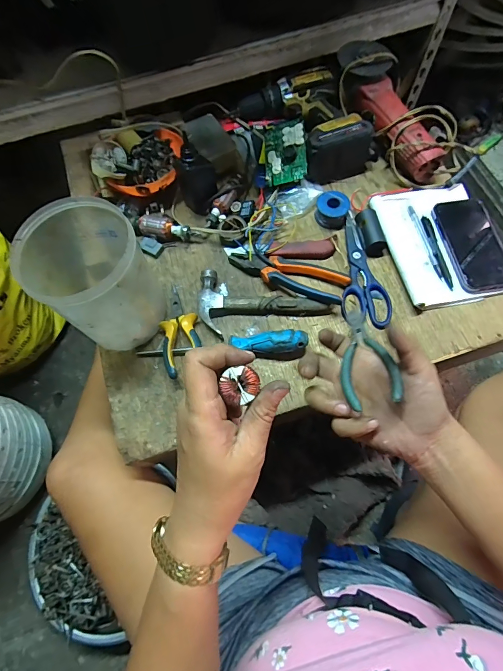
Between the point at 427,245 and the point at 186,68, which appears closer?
the point at 427,245

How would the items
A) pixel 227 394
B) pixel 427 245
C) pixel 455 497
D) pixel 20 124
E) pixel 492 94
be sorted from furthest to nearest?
pixel 492 94, pixel 20 124, pixel 427 245, pixel 455 497, pixel 227 394

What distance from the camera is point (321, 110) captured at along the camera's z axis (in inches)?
25.54

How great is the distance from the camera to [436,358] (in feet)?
1.711

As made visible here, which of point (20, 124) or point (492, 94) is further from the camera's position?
point (492, 94)

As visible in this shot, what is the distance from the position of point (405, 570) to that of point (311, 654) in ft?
0.605

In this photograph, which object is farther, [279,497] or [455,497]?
[279,497]

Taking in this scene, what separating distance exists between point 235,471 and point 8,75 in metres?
0.787

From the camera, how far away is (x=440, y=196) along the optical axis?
0.606 metres

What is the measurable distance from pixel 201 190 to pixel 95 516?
1.695ft

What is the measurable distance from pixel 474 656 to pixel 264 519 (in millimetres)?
477

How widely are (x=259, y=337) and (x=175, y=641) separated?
345mm

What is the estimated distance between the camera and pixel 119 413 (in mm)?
515

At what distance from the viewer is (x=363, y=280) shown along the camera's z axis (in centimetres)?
56.3

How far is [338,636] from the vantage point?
11.98 inches

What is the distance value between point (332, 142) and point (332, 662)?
0.637 meters

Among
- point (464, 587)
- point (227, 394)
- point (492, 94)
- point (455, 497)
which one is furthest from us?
point (492, 94)

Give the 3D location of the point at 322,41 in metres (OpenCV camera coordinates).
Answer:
(0.137, -0.569, 0.703)

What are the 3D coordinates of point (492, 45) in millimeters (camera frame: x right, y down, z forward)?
(532, -640, 800)

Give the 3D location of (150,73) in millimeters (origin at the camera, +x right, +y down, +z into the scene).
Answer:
(-178, -465, 643)

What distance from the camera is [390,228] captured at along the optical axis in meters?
0.593

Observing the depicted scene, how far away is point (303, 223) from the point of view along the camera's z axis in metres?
0.622

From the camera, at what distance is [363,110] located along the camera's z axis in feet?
2.097
